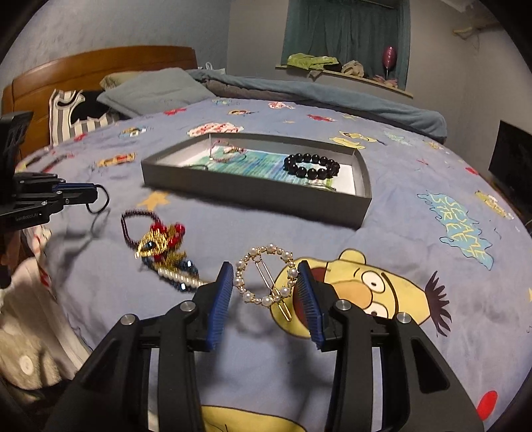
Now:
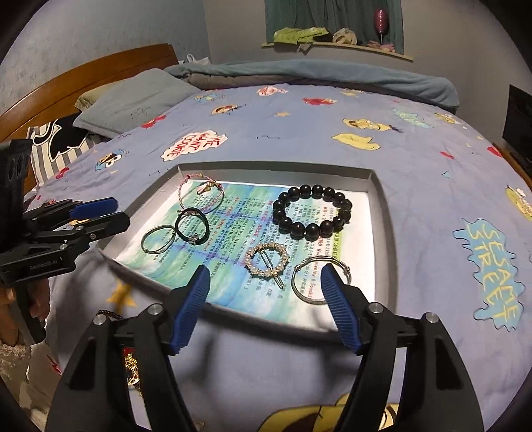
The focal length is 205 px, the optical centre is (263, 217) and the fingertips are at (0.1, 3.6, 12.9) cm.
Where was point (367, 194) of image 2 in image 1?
[351, 165]
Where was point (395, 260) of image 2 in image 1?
[369, 190]
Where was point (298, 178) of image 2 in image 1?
[302, 150]
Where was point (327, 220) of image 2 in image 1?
[322, 168]
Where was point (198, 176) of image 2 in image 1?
[225, 143]
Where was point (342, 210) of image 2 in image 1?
[333, 166]
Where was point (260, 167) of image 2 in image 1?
[276, 140]
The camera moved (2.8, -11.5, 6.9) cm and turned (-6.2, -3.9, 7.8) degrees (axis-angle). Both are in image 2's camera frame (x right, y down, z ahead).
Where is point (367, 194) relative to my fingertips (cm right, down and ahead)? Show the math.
Same point in image 1: (351, 165)
Lens distortion: too large to triangulate
Depth by eye: about 22.8 cm
Right of the camera: about 12.8 cm
Down from the camera: about -2.9 cm
From the fingertips = (right, down, depth) - fingertips = (12.8, -2.9, 22.8) - (0.1, 3.6, 12.9) = (12.7, -6.5, 9.9) cm
Between the fingers? no
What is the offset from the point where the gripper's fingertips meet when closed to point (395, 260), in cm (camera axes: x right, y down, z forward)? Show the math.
Same point in image 1: (369, 190)
Lens distortion: too large to triangulate
Depth by eye: about 12.5 cm
Right of the camera: about 9.6 cm
Down from the camera: about 3.1 cm
From the fingertips = (right, down, depth) - fingertips = (9.6, 3.1, 12.5) - (0.1, 3.6, 12.9) = (9.5, -0.5, -0.4) cm
Between the fingers? no
